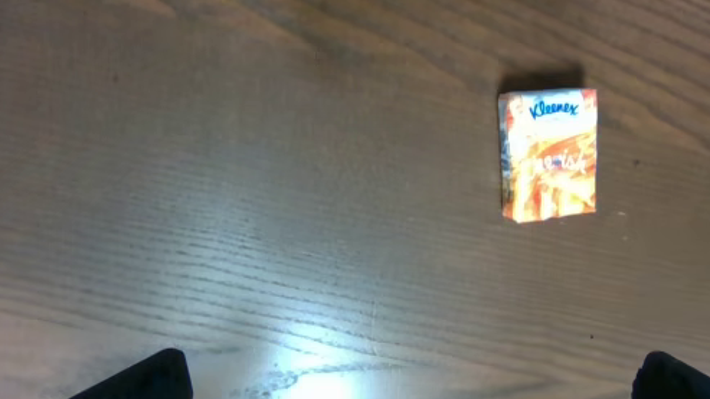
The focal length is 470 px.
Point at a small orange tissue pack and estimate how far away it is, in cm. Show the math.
Location: (547, 118)
Opposite edges: (547, 91), (552, 217)
Span in the image = sqrt((552 - 547)**2 + (217 - 91)**2) = 126 px
True span ~ 7.2 cm
Distance from the camera = focal length * true span / span in the image = 470 * 7.2 / 126 = 26.9 cm
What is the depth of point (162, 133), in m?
0.25
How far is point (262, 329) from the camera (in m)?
0.29
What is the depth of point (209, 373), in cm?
28.5
